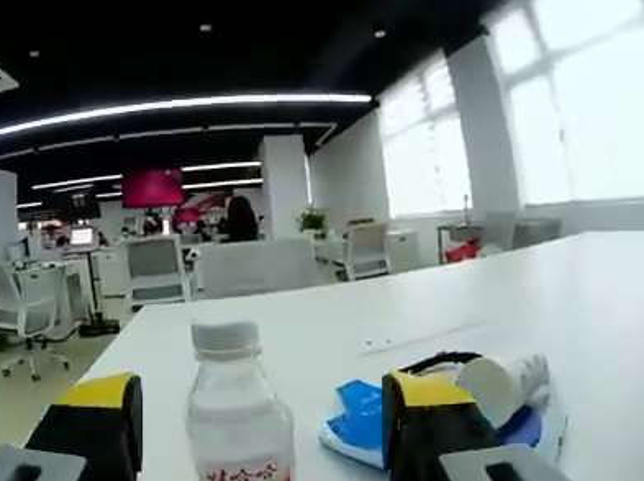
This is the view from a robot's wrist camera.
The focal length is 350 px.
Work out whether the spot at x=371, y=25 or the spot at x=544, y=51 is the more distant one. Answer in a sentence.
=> Between the spot at x=544, y=51 and the spot at x=371, y=25, the one that lies farther from the camera is the spot at x=371, y=25.
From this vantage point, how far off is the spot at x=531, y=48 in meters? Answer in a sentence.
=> Judging by eye, the spot at x=531, y=48 is 2.25m from the camera.
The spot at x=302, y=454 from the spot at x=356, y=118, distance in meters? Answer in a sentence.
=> Measured point to point, the spot at x=302, y=454 and the spot at x=356, y=118 are 5.64m apart.
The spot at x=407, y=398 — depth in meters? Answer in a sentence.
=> Along the camera's viewing axis, the spot at x=407, y=398 is 0.09m out.
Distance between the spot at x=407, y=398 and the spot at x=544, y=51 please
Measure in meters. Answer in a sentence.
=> The actual distance between the spot at x=407, y=398 and the spot at x=544, y=51 is close to 3.20m.
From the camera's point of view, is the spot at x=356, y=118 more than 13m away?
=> No
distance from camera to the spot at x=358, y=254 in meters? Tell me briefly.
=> The depth at the spot at x=358, y=254 is 3.47m.
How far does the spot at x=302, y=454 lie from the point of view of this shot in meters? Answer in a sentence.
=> The estimated depth of the spot at x=302, y=454 from the camera is 0.29m.
